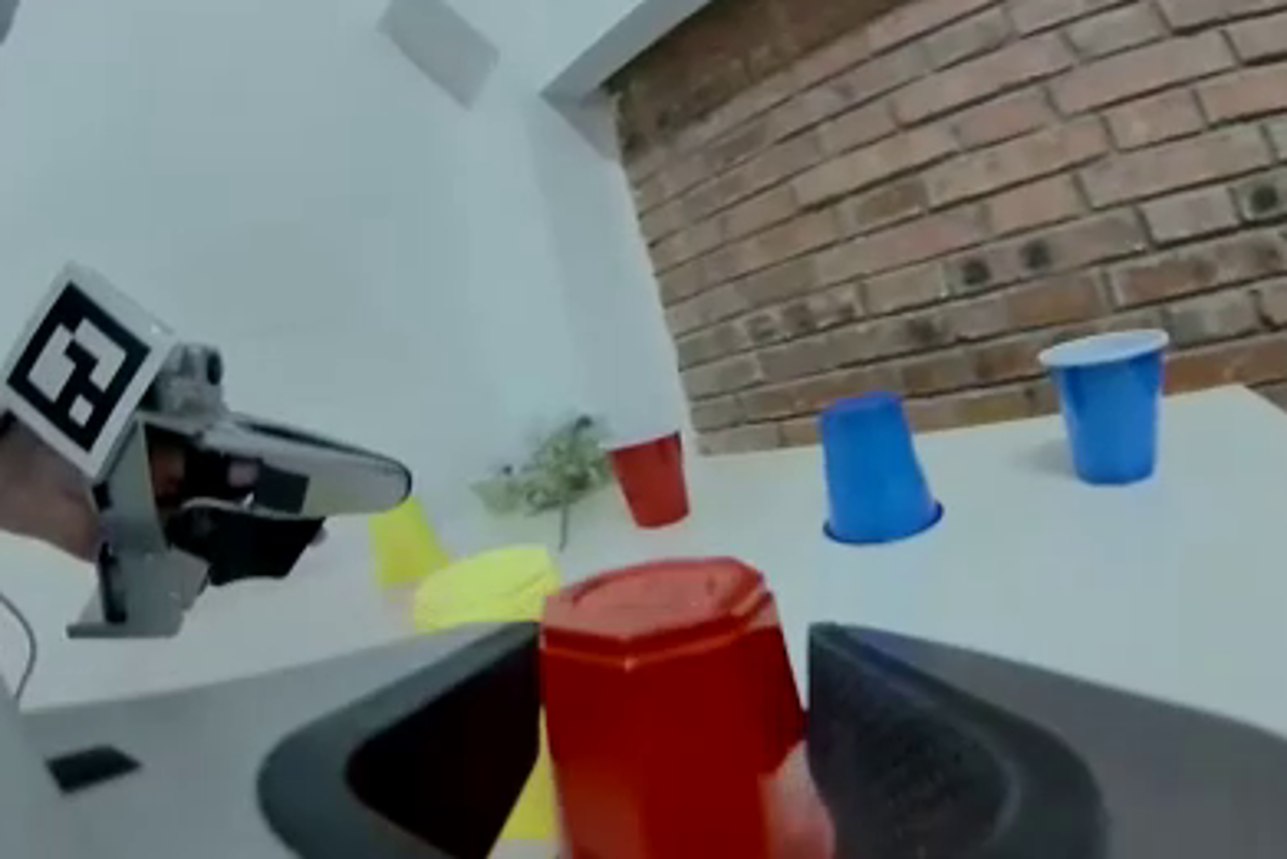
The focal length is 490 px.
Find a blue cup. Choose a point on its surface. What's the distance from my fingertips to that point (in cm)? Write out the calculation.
Where the fingertips would meet: at (639, 618), depth ≈ 10.7 cm
Blue cup: at (883, 498), depth ≈ 25.5 cm
Ahead = object depth - fingertip depth = 25.5 - 10.7 = 14.8 cm
Right of the fingertips ≈ 12.3 cm
Down from the fingertips ≈ 0.9 cm
Straight-line distance = √(ahead² + right² + down²) = √(14.8² + 12.3² + 0.9²) = 19.3 cm
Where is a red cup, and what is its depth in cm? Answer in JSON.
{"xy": [692, 821], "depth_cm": 7.2}
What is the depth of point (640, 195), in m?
0.879
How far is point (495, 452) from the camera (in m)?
0.774
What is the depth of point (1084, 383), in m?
0.228
